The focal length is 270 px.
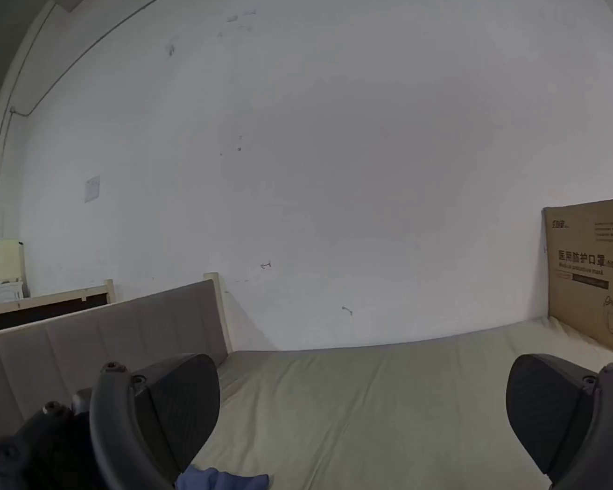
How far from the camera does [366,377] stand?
78.8 centimetres

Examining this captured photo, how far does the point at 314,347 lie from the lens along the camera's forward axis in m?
1.121

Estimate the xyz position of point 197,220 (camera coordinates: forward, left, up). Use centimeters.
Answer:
(124.7, 54.0, 11.2)

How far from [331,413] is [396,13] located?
1728mm

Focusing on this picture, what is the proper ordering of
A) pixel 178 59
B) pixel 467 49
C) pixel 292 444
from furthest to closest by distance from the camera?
pixel 178 59
pixel 467 49
pixel 292 444

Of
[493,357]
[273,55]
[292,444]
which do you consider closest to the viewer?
[292,444]

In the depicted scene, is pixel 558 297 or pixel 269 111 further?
pixel 269 111

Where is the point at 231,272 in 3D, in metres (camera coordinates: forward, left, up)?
(1.209, 0.350, -0.128)

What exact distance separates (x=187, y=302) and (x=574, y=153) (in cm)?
187.4

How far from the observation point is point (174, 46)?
130.8 cm

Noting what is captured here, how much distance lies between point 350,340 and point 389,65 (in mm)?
1255

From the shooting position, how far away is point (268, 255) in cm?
116.0

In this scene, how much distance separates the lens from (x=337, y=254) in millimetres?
1082

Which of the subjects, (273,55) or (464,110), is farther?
(273,55)

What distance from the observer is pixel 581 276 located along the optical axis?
599 mm

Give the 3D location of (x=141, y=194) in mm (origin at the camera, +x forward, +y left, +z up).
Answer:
(1346, 959, 269)

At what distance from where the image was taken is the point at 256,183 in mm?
1164

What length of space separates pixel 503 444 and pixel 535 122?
50.83 inches

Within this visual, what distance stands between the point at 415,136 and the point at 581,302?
3.162 ft

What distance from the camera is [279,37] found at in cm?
112.6

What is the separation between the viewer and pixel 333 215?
1081mm

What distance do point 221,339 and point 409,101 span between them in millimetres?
1351
